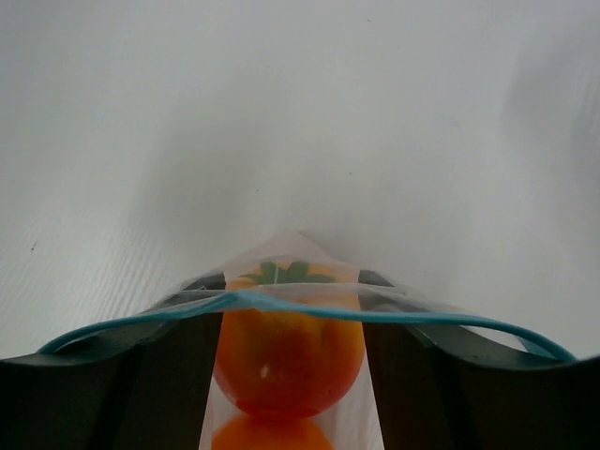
How far is the surface at 367,372 from where the picture was taken (cm)? Digits only. 21.9
For this image, determine the depth of the surface at 192,200. In cm, please. Digits only. 24.1
The surface at 309,54 is how far from the camera (cm)? Digits only. 26.2
The surface at 10,337 — depth (cm)? Digits only. 22.6
distance camera the surface at 203,323
In cm, please. Digits only. 11.7
depth from camera for the surface at 486,52
In cm, please. Digits only. 26.0
